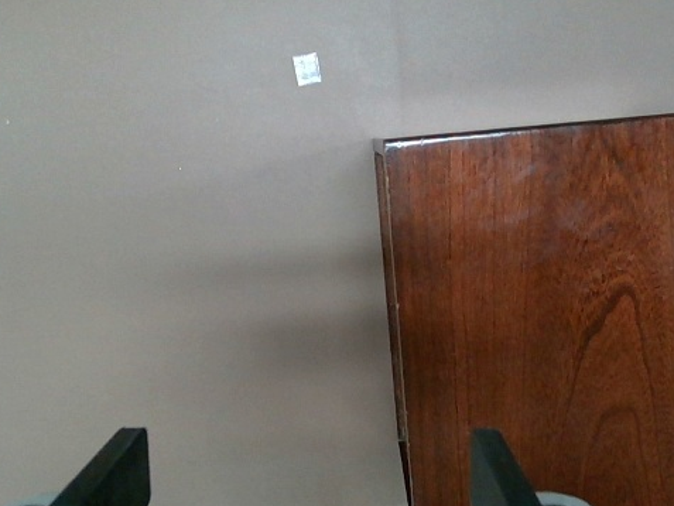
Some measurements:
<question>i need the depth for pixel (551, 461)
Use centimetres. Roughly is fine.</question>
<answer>~40 cm</answer>
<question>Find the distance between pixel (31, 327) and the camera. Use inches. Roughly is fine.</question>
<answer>~24 in</answer>
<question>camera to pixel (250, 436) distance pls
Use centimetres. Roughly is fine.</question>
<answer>~63 cm</answer>
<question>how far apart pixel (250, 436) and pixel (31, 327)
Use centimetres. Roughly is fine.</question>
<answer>~27 cm</answer>
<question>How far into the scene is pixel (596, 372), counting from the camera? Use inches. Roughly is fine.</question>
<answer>~15 in</answer>
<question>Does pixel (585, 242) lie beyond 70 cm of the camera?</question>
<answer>no</answer>
